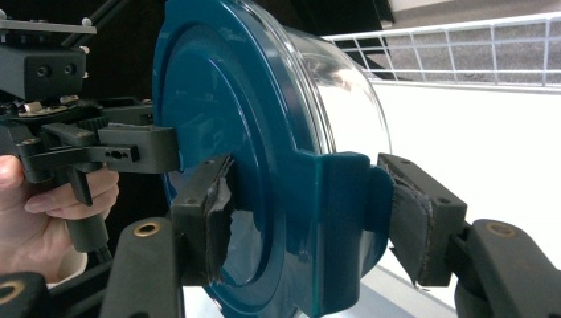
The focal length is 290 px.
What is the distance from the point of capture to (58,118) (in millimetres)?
187

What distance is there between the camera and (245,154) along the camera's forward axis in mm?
90

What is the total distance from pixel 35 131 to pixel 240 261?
6.27 inches

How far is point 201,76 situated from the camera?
0.367 ft

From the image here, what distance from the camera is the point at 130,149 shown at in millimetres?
147

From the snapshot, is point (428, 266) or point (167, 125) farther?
point (167, 125)

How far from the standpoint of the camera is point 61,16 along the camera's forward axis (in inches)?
34.39

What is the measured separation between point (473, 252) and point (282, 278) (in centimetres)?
5.2

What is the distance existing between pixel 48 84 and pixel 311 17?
1.337m

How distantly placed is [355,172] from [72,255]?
28.0 cm

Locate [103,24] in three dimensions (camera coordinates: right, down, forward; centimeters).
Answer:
(-56.3, -42.9, 91.3)

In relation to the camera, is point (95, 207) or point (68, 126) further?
point (95, 207)

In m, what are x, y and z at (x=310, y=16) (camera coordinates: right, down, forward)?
(0.141, -0.662, 1.337)

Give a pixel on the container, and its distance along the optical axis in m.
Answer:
(218, 100), 0.100 m

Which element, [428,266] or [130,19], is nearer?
[428,266]

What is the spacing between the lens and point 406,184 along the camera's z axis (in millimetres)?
78

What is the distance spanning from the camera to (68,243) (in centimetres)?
24.1

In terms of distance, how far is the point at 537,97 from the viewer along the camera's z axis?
0.183 metres
